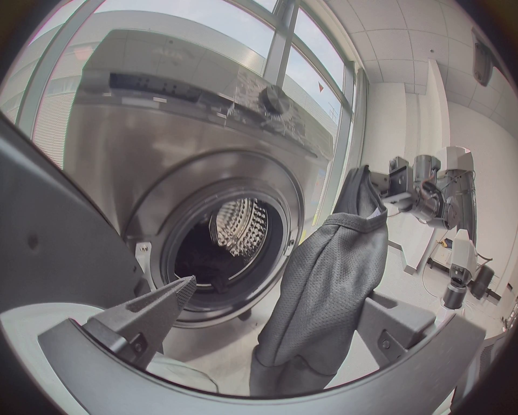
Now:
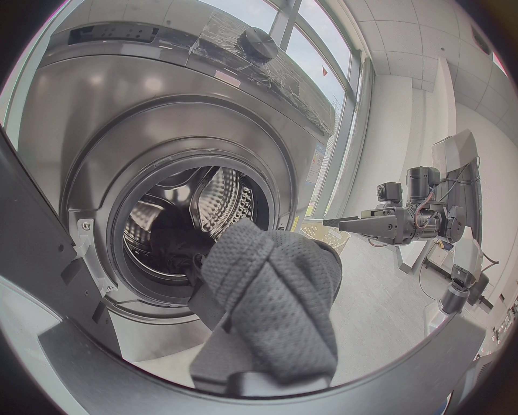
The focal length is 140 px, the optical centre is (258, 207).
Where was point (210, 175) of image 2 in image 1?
hidden
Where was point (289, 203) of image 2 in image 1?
[298, 219]
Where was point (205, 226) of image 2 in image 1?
[221, 240]
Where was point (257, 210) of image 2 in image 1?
[272, 226]
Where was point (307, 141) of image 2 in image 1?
[311, 169]
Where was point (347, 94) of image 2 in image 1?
[343, 105]
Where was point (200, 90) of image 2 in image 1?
[236, 144]
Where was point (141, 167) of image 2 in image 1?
[194, 203]
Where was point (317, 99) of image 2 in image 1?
[318, 133]
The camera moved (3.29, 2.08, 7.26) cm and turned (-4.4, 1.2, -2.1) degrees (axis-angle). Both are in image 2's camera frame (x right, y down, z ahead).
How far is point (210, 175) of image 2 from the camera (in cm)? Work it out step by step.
Same point in image 1: hidden, so can't triangulate
Depth ~ 48.2 cm
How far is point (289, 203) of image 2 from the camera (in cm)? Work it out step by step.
Same point in image 1: (298, 219)
Lens distortion: small
With the camera's turn undone = (298, 219) rotated by (4.4, -1.2, 2.1) degrees = (294, 210)
Shift in y = 210 - 203 = 7 px, too small to triangulate
Depth ~ 34.3 cm
